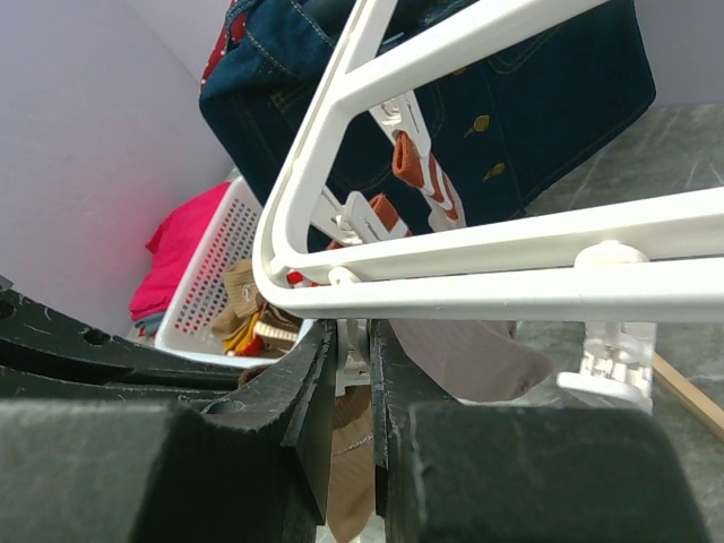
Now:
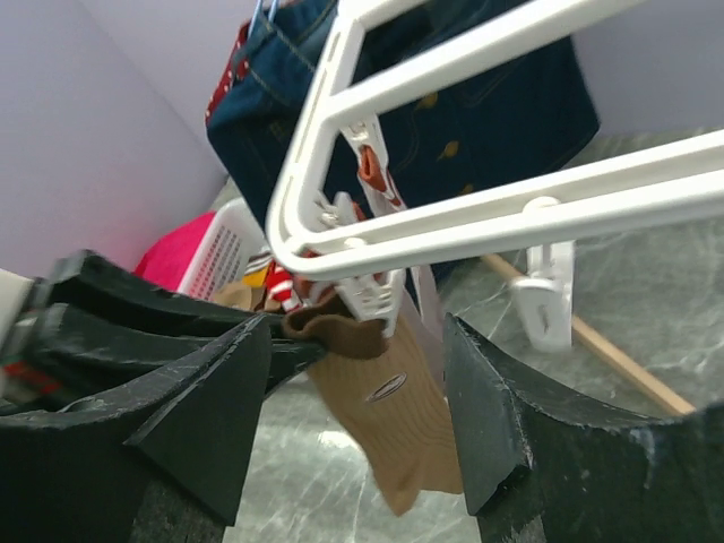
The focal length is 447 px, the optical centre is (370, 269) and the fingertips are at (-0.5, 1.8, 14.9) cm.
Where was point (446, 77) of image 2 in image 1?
[479, 46]
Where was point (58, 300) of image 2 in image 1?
out of view
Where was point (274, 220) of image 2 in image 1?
[259, 229]
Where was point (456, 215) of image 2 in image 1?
[476, 254]
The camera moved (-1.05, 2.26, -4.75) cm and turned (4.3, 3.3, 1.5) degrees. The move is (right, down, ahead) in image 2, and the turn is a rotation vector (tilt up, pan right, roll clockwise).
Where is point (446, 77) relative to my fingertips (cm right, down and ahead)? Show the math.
In image 1: (479, 46)
Lens distortion: small
Corrected for the turn = (479, 46) rotated by (-4.3, -3.3, -1.5) degrees = (444, 86)
Parallax in y = 86 - 77 = 9 px, too small to triangulate
Estimated depth ~ 19.7 cm
Right of the camera = (x - centre x) * depth / focal length = (446 - 370) * 19.7 / 447 = 3.3 cm
Down from the camera = (y - centre y) * depth / focal length = (77 - 269) * 19.7 / 447 = -8.5 cm
From the fingertips = (right, down, depth) - fingertips = (3.3, -8.5, 19.7) - (-0.5, 1.8, 14.9) = (3.8, -10.3, 4.8) cm
Between the fingers? no
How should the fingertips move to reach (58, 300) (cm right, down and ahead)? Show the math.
In image 1: out of view, so can't triangulate
Estimated depth ~ 18.7 cm
Right of the camera ~ -13.3 cm
Down from the camera ~ 1.3 cm
From the fingertips = (right, down, depth) - fingertips = (-13.3, 1.3, 18.7) - (-0.5, 1.8, 14.9) = (-12.8, -0.5, 3.8) cm
Between the fingers? no
